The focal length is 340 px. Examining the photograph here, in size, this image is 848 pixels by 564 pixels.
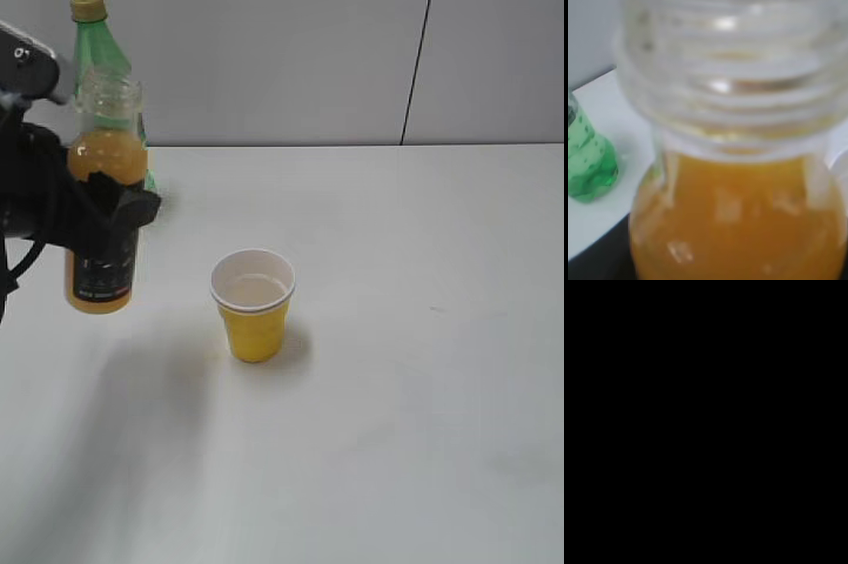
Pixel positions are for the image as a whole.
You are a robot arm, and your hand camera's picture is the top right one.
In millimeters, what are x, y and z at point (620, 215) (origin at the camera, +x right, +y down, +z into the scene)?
(-69, 59, 277)

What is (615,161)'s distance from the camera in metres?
0.308

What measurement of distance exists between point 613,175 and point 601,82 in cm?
12.5

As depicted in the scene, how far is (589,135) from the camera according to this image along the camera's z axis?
0.282 meters

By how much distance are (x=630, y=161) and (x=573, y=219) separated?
0.064 metres

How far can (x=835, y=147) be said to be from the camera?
0.303 m

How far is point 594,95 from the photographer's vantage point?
36.5 centimetres

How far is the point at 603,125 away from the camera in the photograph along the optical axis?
337 mm

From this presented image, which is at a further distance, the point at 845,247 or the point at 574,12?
the point at 574,12

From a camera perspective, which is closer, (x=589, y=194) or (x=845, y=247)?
(x=845, y=247)

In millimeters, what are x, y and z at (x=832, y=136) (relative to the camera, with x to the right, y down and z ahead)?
(116, -3, 313)

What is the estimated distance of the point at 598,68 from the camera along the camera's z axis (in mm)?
388

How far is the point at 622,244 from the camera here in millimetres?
88

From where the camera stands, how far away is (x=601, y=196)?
290 mm

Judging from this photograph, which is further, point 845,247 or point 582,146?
point 582,146

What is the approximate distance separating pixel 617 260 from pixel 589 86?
0.322 m

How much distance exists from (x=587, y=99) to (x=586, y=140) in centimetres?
9.8

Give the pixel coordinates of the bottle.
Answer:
(738, 232)
